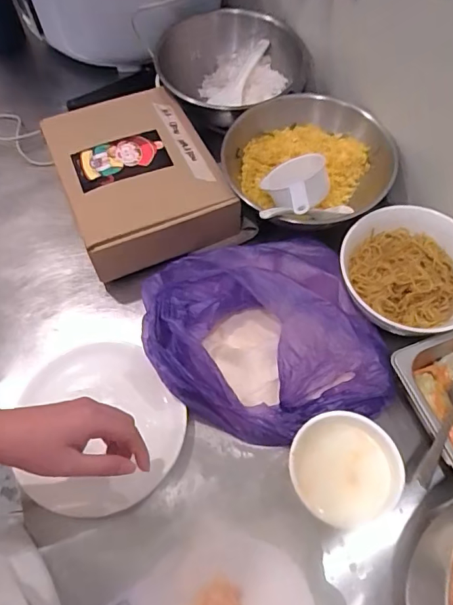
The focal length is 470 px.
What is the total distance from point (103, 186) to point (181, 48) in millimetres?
314

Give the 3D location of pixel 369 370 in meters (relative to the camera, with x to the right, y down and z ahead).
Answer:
(0.159, 0.076, 0.518)

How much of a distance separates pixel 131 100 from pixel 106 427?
499 mm

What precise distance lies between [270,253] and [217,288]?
9.2cm

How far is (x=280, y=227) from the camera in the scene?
0.65 metres

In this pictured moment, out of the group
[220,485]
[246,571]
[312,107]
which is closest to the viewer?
[246,571]

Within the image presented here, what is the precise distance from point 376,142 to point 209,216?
257 millimetres

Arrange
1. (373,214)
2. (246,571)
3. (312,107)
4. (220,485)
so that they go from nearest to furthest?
(246,571) < (220,485) < (373,214) < (312,107)

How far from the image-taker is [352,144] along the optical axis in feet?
2.19

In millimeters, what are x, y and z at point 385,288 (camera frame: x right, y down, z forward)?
(192, -17, 564)

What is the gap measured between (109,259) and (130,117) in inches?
9.27

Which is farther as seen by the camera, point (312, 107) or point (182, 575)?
point (312, 107)

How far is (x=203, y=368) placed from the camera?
1.757 feet

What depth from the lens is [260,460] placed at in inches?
21.06

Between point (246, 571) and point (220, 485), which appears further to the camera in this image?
point (220, 485)

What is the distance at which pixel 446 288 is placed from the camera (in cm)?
56.7

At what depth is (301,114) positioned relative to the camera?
681mm

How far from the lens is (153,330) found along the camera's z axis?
0.54 meters

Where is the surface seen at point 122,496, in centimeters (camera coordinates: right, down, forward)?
(-11.1, 20.7, 49.6)

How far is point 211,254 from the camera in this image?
61.7 cm

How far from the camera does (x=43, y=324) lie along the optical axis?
613 millimetres

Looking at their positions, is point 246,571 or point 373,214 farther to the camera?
point 373,214

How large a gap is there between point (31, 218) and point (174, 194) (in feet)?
0.82
